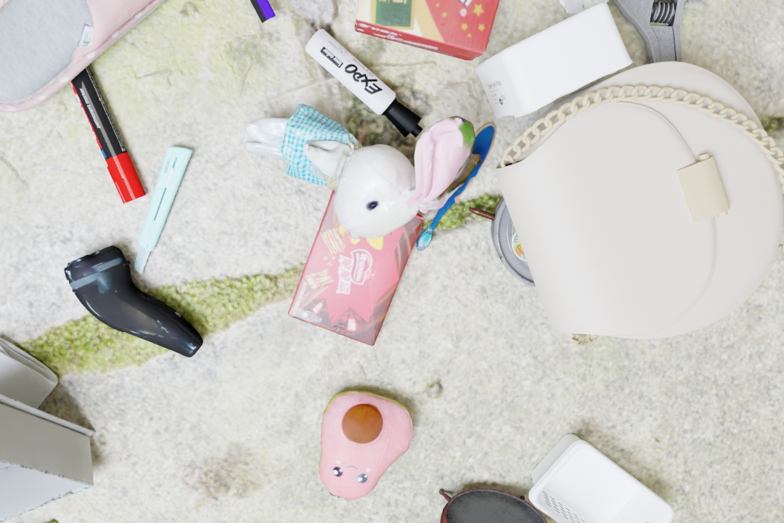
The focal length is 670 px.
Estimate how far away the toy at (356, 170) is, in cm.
56.1
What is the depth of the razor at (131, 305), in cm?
62.0
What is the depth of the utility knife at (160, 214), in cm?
62.1
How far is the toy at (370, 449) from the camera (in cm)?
65.1
